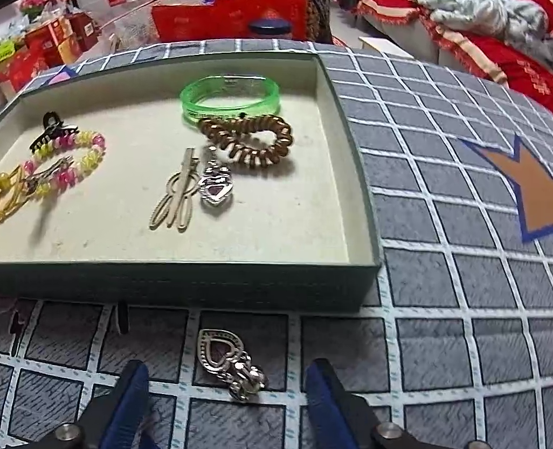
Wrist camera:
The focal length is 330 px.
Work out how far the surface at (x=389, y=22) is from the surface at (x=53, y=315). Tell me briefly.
Roughly 81.9 inches.
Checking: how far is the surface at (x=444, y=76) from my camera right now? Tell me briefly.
It's about 13.1 inches away.
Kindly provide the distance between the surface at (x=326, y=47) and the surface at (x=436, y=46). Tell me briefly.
It comes to 47.6 inches.
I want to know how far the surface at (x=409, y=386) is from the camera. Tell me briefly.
4.6 inches.
